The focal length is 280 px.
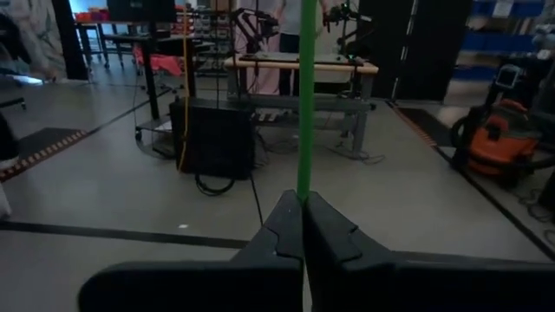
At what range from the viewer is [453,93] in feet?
15.398

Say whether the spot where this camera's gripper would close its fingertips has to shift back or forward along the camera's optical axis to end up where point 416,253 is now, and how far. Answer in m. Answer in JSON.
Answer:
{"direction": "forward", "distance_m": 1.463}

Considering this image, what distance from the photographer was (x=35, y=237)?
1553 millimetres

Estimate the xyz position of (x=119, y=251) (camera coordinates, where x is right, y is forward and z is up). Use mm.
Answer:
(-854, 1485, -498)

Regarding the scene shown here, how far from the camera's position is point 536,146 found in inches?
87.24

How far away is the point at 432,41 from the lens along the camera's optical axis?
163.38 inches

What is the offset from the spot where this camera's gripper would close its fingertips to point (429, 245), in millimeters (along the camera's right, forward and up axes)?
(873, 1526, -493)

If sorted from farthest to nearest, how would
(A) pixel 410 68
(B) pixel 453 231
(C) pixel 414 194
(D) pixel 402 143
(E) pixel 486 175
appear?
(A) pixel 410 68 > (D) pixel 402 143 > (E) pixel 486 175 > (C) pixel 414 194 > (B) pixel 453 231

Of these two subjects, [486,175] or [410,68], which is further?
[410,68]

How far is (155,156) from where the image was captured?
8.075 ft

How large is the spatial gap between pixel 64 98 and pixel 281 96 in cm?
332.2

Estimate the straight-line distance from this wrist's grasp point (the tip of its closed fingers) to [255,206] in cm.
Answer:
181.3

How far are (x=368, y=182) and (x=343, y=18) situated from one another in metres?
1.369

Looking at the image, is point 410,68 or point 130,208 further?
point 410,68

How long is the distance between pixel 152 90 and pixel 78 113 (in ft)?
4.092

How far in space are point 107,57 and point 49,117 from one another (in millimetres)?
2493

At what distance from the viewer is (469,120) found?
2.458 m

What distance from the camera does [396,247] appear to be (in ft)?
5.303

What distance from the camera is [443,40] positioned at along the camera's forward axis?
4.140 m

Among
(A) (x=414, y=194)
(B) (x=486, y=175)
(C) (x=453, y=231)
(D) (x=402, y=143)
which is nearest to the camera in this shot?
(C) (x=453, y=231)

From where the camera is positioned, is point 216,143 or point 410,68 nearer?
point 216,143

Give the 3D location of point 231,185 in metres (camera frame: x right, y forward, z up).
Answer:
(-0.350, 2.081, -0.203)

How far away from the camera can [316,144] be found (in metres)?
2.869

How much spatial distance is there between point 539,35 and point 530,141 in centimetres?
162.3

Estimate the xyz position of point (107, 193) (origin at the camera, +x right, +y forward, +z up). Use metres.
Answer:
(-1.199, 1.940, -0.245)

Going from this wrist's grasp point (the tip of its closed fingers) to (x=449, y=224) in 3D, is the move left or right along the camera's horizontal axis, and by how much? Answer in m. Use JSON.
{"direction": "right", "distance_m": 1.105}

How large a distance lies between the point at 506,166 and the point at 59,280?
9.924 ft
